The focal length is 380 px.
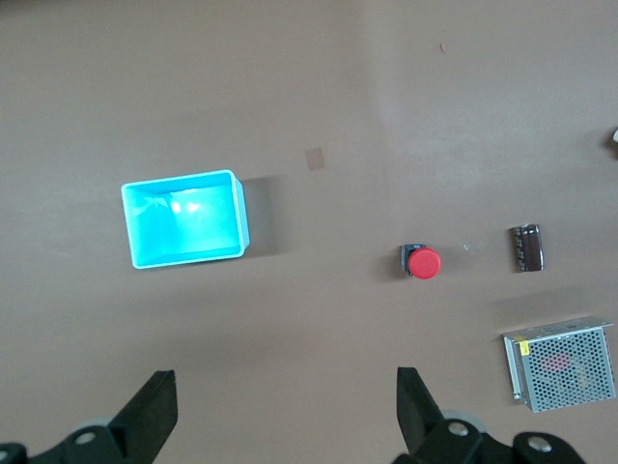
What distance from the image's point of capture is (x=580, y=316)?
1.714ft

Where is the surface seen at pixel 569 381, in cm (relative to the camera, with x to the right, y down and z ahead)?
(34.1, 19.2, 49.1)

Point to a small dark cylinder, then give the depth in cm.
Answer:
(527, 249), 50.0 cm

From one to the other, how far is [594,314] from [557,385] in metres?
0.117

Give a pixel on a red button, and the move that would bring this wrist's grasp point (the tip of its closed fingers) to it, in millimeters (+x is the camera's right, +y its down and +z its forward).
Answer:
[421, 262], offset (143, -31, 288)

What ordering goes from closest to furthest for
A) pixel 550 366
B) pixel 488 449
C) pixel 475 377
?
1. pixel 488 449
2. pixel 550 366
3. pixel 475 377

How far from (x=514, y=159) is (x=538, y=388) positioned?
309mm

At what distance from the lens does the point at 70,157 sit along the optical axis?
1.767 ft

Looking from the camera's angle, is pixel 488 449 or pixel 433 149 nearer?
pixel 488 449

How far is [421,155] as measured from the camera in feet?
1.700

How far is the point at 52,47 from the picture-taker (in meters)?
0.530

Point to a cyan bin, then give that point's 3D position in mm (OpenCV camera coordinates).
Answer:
(183, 218), at (-184, -25, 538)

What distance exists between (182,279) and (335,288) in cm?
22.3

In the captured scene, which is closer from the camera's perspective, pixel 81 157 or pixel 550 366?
pixel 550 366

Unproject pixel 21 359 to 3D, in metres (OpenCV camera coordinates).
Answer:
(-0.438, 0.185, 0.560)

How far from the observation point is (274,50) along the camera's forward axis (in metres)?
0.518

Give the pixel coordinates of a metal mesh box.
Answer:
(560, 365)

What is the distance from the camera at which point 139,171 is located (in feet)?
1.759

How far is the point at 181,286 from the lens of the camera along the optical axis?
0.543m

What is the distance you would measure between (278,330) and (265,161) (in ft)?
0.791

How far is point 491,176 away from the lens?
516mm
